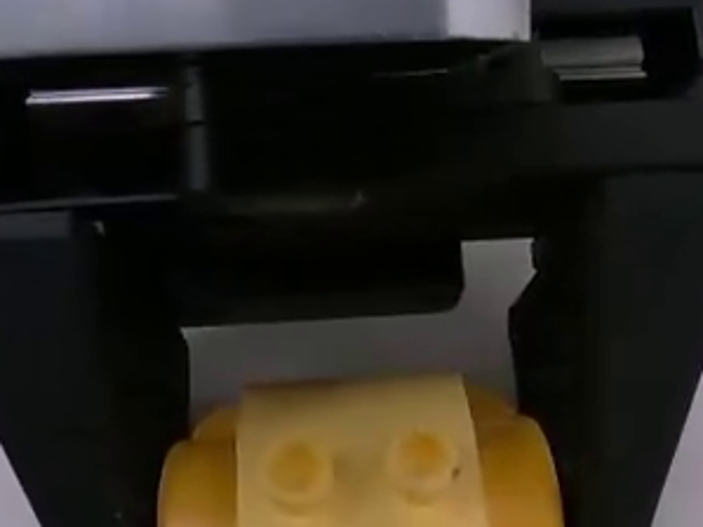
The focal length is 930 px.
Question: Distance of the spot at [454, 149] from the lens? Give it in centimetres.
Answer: 10.7 cm

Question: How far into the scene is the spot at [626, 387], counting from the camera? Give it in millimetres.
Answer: 110 mm

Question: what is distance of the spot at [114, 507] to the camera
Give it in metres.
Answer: 0.112 m

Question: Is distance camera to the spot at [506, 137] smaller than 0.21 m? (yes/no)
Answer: Yes

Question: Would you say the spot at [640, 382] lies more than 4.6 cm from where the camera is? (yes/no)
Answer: Yes

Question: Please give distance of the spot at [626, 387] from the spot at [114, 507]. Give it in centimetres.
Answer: 6.4 cm

